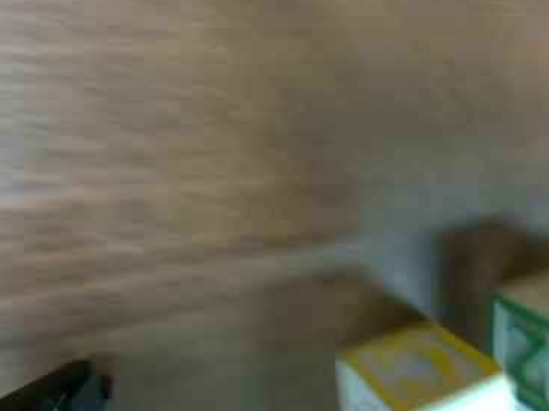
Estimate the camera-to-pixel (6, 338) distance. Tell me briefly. The z-distance from the camera to pixel (6, 338) is 9.8 cm.
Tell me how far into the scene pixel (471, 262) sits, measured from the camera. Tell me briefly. Along the camera's viewing axis, pixel (471, 262) is 12.9 cm out.
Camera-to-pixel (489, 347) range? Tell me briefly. The range from the camera to pixel (489, 347) is 13.3 cm.
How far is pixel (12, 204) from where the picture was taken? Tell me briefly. The distance between the lens and pixel (12, 204) is 9.4 cm.
